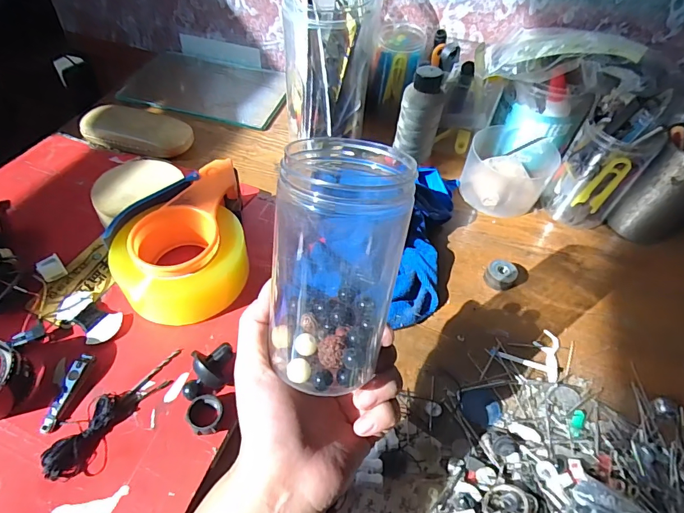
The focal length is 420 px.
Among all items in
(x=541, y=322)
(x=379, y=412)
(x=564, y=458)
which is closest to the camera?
(x=379, y=412)

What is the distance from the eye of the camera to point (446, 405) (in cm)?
35.9

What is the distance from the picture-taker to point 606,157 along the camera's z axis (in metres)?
0.448

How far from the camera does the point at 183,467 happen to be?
29.4 centimetres

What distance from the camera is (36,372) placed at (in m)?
0.321

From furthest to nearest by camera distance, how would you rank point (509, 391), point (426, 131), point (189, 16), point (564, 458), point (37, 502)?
1. point (189, 16)
2. point (426, 131)
3. point (509, 391)
4. point (564, 458)
5. point (37, 502)

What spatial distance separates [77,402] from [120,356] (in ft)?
0.153

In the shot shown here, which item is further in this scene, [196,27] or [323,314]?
[196,27]

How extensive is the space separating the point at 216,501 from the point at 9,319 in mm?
314

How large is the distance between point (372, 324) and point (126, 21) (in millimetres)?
776

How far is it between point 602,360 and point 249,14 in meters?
0.651

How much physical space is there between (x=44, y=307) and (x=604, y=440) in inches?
19.34

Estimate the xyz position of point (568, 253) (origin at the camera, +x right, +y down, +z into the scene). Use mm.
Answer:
(250, -3, 487)

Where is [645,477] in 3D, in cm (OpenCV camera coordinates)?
(22.2, 16.4, 32.8)

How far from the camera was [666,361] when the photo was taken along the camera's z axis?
1.337ft

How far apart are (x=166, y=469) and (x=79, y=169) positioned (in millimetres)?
394

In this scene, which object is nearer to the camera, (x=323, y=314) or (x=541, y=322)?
(x=323, y=314)

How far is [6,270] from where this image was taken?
372 millimetres

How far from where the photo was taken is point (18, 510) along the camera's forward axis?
26.9 cm

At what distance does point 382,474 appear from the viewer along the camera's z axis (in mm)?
310

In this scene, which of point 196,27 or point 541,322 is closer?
point 541,322

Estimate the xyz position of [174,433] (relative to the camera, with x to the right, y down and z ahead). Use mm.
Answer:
(-127, 134, 307)

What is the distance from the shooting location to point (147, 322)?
1.215ft
